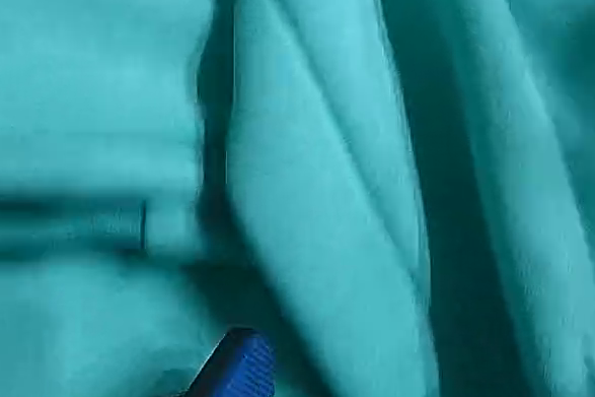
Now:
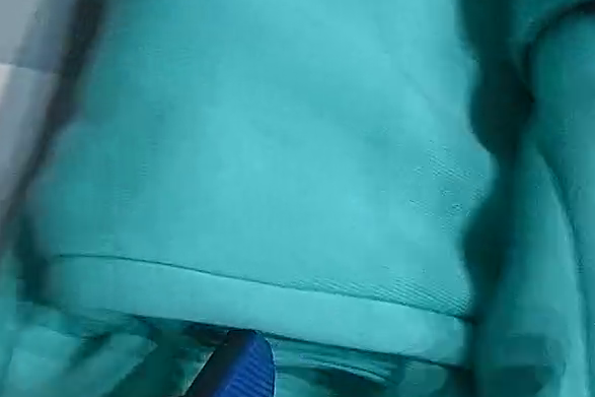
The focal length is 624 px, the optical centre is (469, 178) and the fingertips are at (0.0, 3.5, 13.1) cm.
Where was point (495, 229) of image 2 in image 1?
[222, 58]
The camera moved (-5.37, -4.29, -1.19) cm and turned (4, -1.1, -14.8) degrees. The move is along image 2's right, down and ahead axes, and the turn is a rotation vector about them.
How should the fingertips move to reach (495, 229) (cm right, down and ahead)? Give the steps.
Match in image 1: (222, 58)
Lens distortion: significant, but it mostly cancels in the depth
Corrected for the turn = (222, 58) rotated by (-4, 1.1, 14.8) degrees = (271, 47)
Disparity in x = 271 − 495 = -224 px
Pixels from centre = 271 − 469 = -198 px
Depth = (focal length × move right − pixels from centre × move ahead) ÷ disparity = (624 × (-5.37) − (-198) × (-1.19)) ÷ (-224) = (-3350.88 − 235.62) ÷ (-224) = -3586.5 ÷ (-224) = 16.0 cm
Right of the camera = (x − centre x) × depth ÷ focal length = (495 − 469) × 16.0 ÷ 624 = 0.7 cm
Down from the camera = (y − centre y) × depth ÷ focal length = (229 − 178) × 16.0 ÷ 624 = 1.3 cm
From the fingertips = (right, down, depth) − fingertips = (0.7, 1.3, 16.0) − (0.0, 3.5, 13.1) = (0.7, -2.2, 2.9) cm
Would the fingertips close on that exact spot? no
